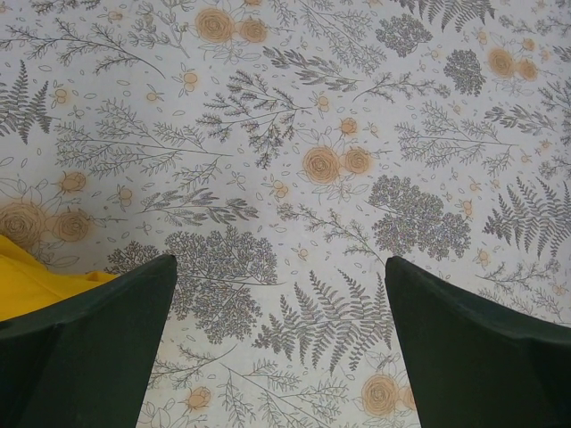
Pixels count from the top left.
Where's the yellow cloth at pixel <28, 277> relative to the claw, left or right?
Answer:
Left
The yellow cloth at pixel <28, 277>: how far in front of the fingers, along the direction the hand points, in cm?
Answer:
About 3.2 centimetres
